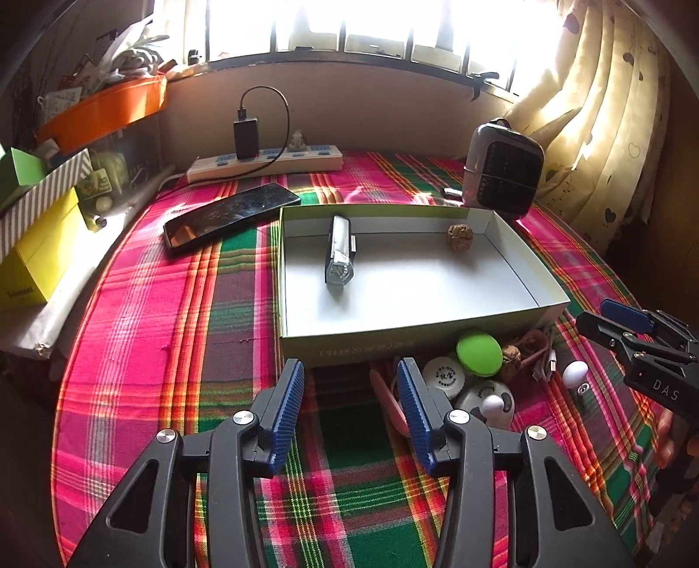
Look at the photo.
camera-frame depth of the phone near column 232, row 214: 26.6 cm.
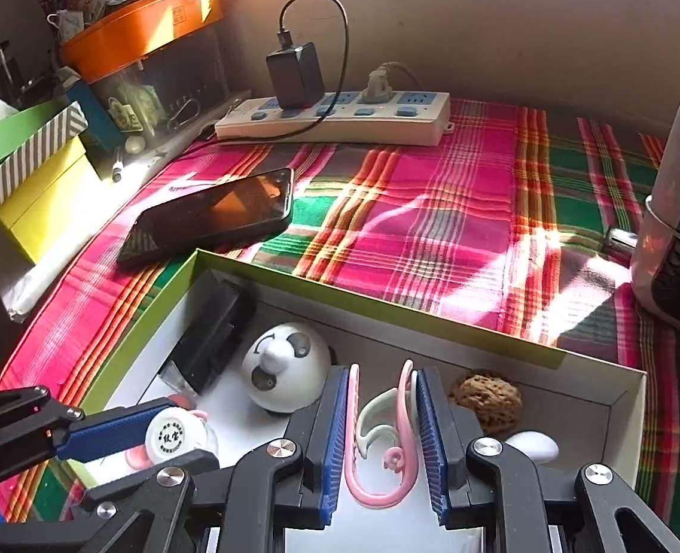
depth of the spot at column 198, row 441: 12.2 cm.
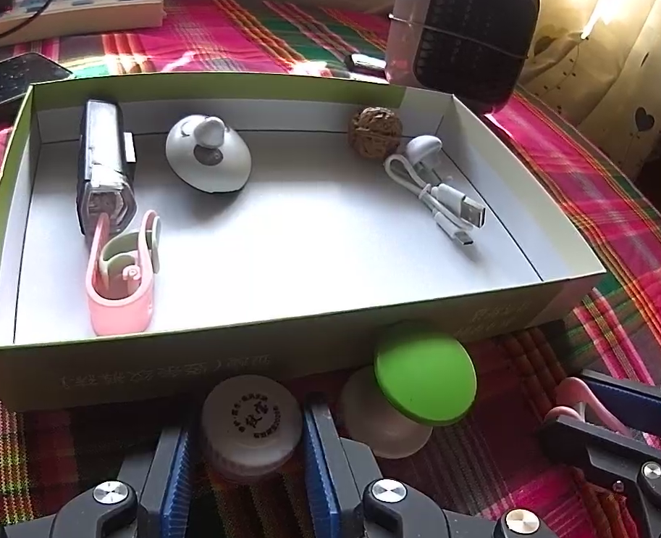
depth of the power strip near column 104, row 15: 29.3 cm.
